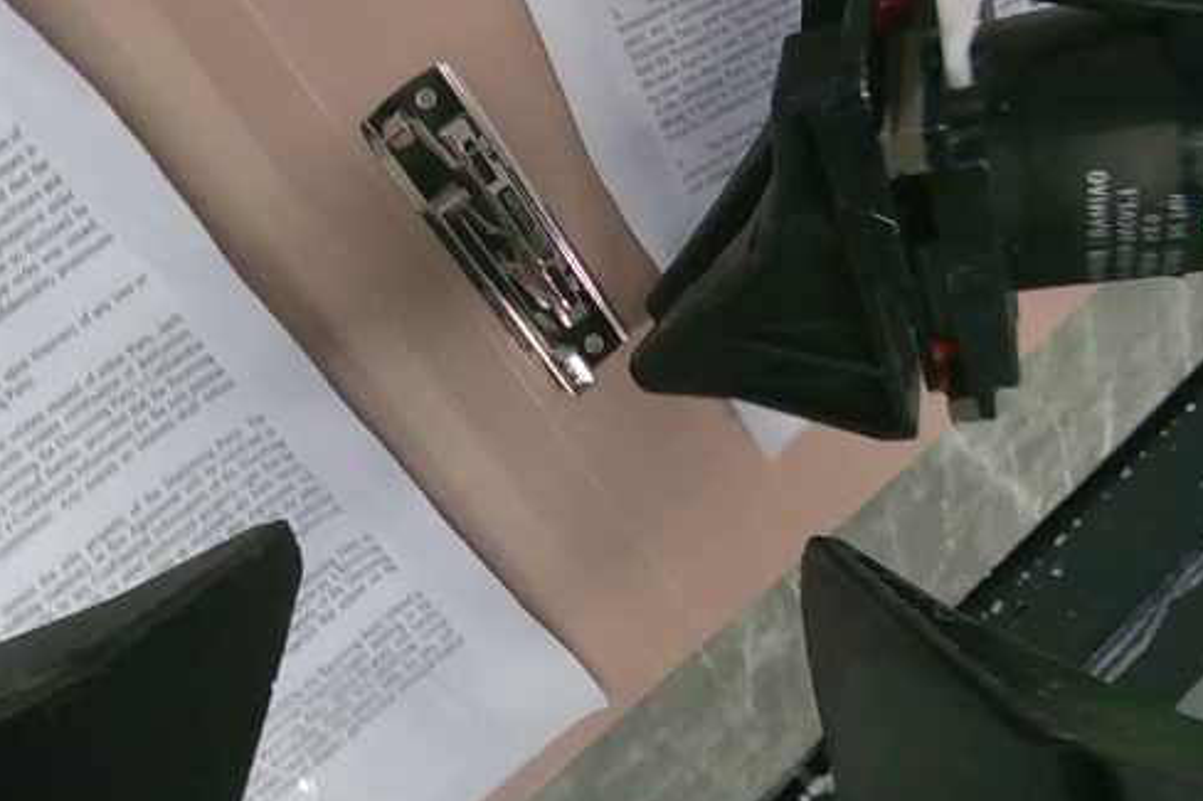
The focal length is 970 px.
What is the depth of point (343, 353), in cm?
27.6
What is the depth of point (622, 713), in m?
0.33
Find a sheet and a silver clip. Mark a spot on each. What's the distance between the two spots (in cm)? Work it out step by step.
Sheet: at (50, 400), depth ≈ 25.2 cm
Silver clip: at (432, 136), depth ≈ 27.2 cm
Gap in the image plane ≈ 12.3 cm
Depth gap = 27.2 - 25.2 = 2.0 cm
Straight-line distance = √(gap in the image plane² + depth gap²) = √(12.3² + 2.0²) = 12.5 cm
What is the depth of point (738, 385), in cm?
25.0
